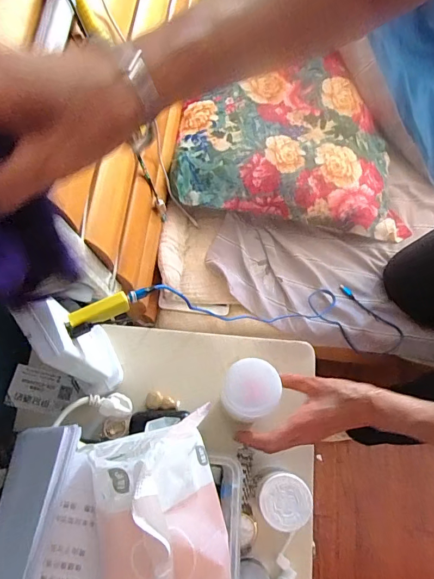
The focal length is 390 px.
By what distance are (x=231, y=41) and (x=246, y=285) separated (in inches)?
20.32

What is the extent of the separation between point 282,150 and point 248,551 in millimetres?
636

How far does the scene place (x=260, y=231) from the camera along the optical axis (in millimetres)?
764

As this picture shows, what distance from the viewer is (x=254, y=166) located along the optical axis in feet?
2.35

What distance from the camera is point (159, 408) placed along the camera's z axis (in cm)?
47.0

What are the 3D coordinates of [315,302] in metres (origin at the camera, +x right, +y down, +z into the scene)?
(0.176, 0.024, 0.697)

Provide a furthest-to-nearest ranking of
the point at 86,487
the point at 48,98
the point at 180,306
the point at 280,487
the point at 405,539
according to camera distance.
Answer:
the point at 405,539 > the point at 180,306 > the point at 280,487 > the point at 86,487 > the point at 48,98

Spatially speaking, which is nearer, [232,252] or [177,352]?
[177,352]

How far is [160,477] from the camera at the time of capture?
0.26m

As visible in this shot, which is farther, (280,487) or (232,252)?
(232,252)

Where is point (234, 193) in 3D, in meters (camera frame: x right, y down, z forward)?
(0.030, -0.174, 0.717)

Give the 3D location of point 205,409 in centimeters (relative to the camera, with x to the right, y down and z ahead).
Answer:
(-1.0, 10.5, 33.0)

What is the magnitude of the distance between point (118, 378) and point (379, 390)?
30.7cm

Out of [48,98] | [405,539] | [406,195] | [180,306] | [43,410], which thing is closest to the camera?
[48,98]

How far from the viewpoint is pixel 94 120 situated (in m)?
0.18

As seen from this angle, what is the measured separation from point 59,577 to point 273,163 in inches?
26.23

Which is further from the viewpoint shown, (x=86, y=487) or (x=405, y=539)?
(x=405, y=539)

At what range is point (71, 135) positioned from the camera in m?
0.17

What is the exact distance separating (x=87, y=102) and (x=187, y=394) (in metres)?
0.38

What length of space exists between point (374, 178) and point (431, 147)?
178 mm

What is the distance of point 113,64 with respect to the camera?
0.596 ft

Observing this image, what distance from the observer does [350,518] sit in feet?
3.29

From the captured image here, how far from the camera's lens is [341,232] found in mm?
763
